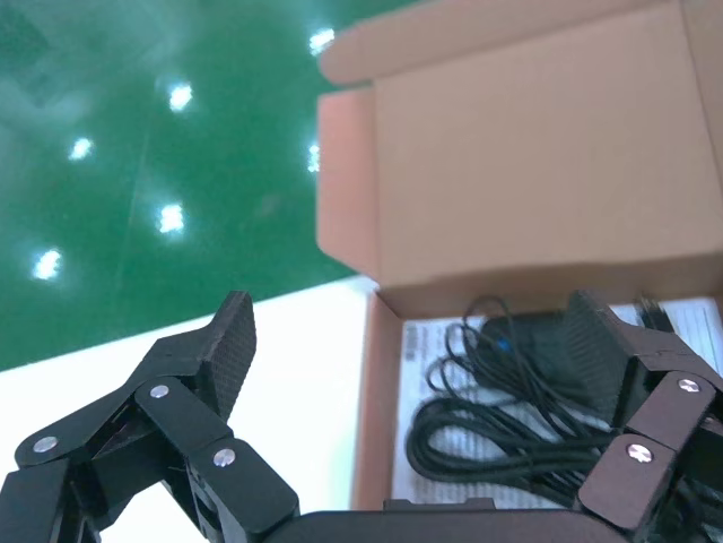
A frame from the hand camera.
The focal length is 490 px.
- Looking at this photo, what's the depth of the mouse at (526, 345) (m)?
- It's roughly 0.329 m from the lens.
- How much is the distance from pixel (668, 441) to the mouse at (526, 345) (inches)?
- About 10.1 in.
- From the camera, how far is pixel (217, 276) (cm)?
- Roughly 49.3 cm.
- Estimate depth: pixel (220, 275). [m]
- About 0.492 m from the camera.
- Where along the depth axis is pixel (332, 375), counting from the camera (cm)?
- Approximately 40.4 cm.
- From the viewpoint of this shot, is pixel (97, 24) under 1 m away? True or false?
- True
